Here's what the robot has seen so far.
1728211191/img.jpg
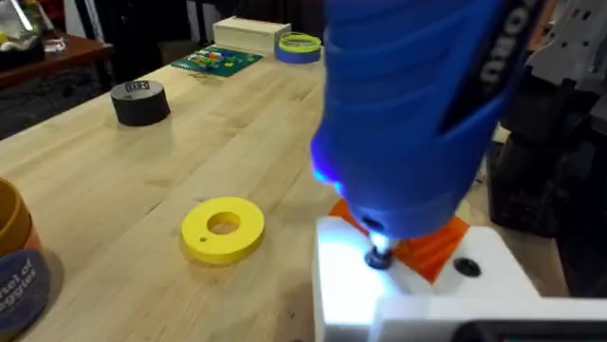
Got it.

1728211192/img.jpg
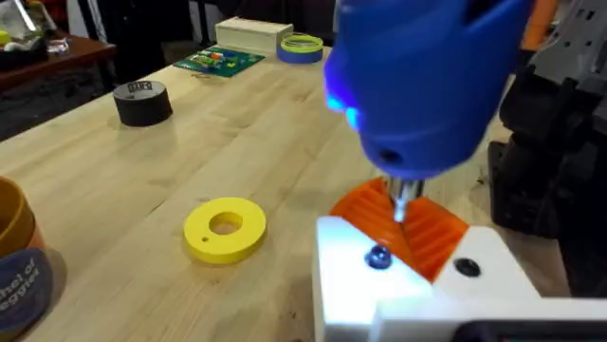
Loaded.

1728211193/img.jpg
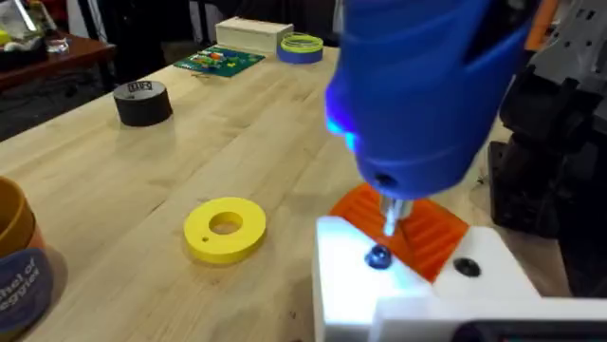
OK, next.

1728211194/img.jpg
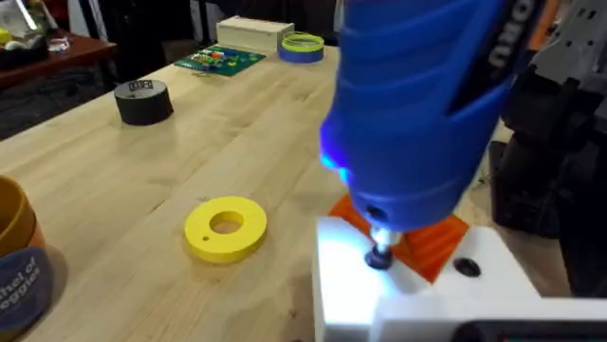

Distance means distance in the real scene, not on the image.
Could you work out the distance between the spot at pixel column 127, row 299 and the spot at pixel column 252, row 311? ~11.8 cm
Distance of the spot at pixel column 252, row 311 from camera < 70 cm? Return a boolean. True
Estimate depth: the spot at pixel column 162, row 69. ~81.0 cm
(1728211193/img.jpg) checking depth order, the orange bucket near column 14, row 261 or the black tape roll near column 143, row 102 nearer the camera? The orange bucket
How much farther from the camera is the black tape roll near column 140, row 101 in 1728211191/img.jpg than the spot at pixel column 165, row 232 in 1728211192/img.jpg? 17.6 cm
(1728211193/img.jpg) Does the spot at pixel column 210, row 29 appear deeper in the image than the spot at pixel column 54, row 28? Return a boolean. True
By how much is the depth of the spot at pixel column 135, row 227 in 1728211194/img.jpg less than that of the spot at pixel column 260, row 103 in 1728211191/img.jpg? 28.1 cm
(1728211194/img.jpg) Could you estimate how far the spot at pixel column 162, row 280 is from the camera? ~33.9 cm
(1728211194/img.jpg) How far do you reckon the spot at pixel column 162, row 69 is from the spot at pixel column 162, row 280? ~61.6 cm
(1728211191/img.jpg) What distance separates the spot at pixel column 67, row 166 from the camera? ~49.0 cm
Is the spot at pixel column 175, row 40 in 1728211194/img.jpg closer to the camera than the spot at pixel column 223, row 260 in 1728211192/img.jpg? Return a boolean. False
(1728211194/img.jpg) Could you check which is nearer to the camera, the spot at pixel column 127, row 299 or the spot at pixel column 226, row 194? The spot at pixel column 127, row 299
